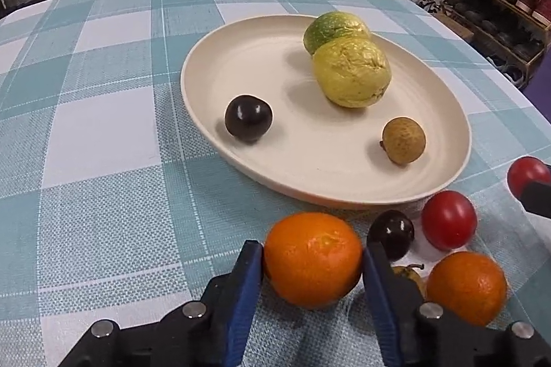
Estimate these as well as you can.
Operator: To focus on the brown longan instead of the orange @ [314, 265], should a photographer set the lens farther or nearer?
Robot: farther
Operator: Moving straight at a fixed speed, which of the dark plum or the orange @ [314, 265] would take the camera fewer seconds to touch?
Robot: the orange
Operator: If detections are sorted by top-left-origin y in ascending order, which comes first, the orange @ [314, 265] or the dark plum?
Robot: the dark plum
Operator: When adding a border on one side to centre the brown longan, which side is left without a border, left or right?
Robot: left
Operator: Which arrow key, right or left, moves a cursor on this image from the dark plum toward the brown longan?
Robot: right
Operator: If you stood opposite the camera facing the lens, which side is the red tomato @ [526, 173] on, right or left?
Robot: left
